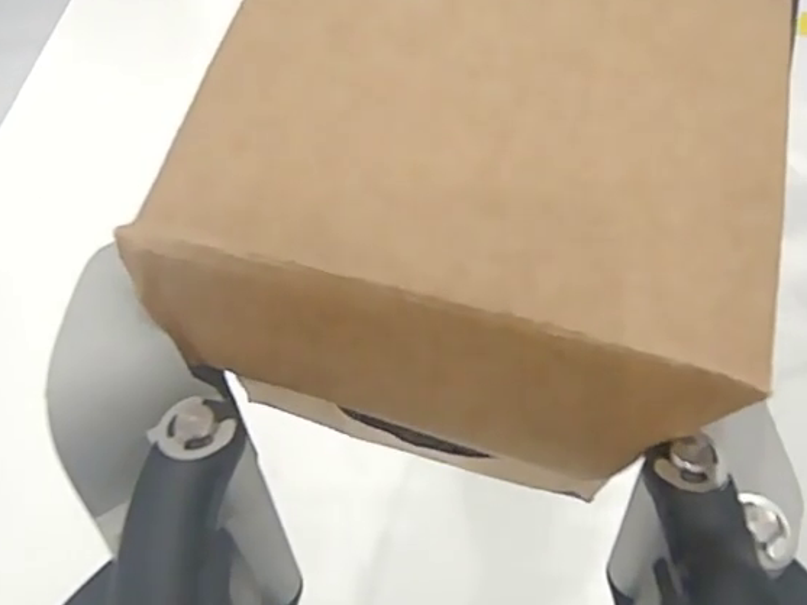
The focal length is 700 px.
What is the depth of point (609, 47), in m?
0.10
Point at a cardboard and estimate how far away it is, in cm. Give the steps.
Pixel: (471, 184)
Opposite edges: (191, 107), (780, 234)
Size in the image = √((780 - 191)² + (234 - 107)²) = 603 px
True size ≈ 8.0 cm
Distance from the camera = focal length × true size / size in the image = 700 × 8.0 / 603 = 9.3 cm
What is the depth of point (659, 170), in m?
0.09
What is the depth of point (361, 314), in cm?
8.9
